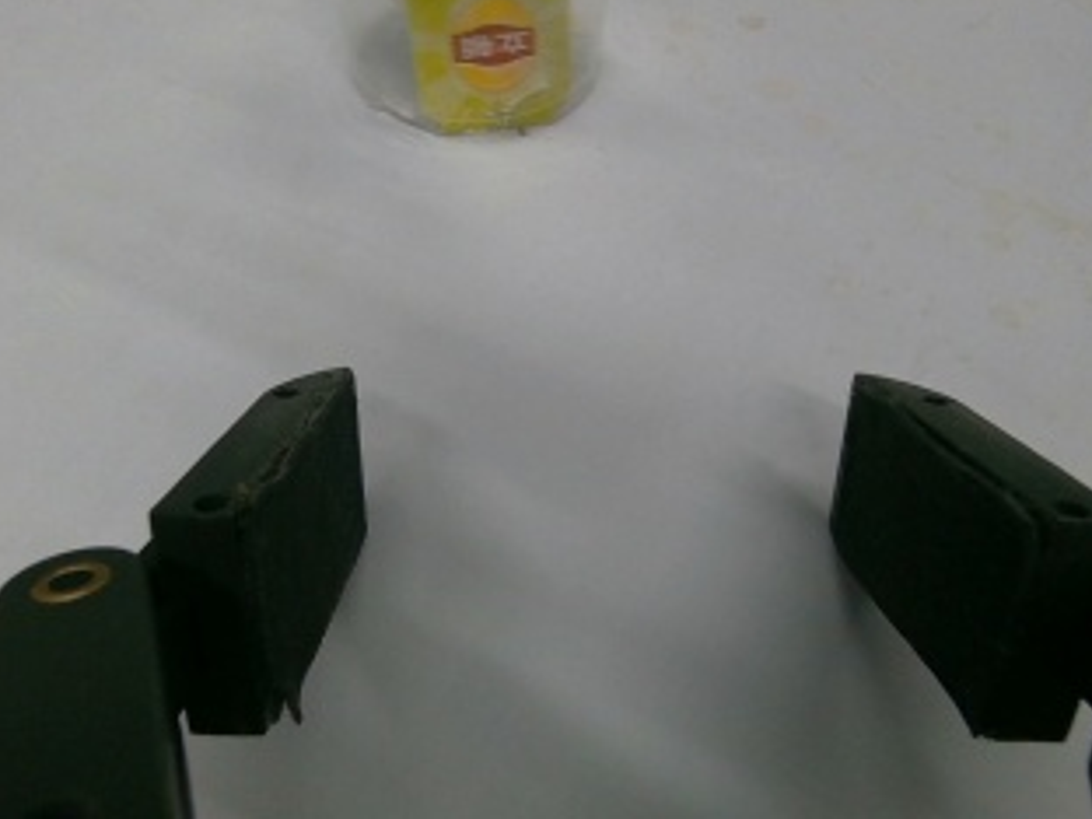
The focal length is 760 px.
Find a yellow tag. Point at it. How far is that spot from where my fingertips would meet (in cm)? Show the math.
Where the fingertips would meet: at (597, 442), depth ≈ 11.2 cm
Yellow tag: at (491, 22), depth ≈ 12.9 cm
Ahead = object depth - fingertip depth = 12.9 - 11.2 = 1.7 cm
Right of the fingertips ≈ -1.7 cm
Down from the fingertips ≈ -7.1 cm
Distance = √(ahead² + right² + down²) = √(1.7² + (-1.7)² + (-7.1)²) = 7.5 cm
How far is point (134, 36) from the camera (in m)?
0.153
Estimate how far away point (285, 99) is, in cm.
14.5
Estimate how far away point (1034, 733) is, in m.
0.067
